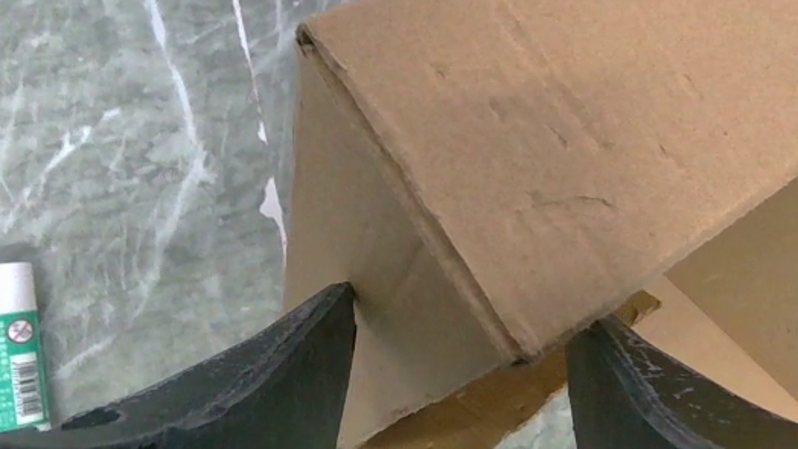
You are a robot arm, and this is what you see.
Moving the green-and-white tube horizontally to reach the box at pixel (754, 102): right or left?
right
If the robot picked up the box at pixel (754, 102) and carried it over to the green-and-white tube, would it move up or down in the image?
down
Thinking about the green-and-white tube, would the box at pixel (754, 102) need to go farther away from the camera or closer to the camera to end up in the same spot?
farther
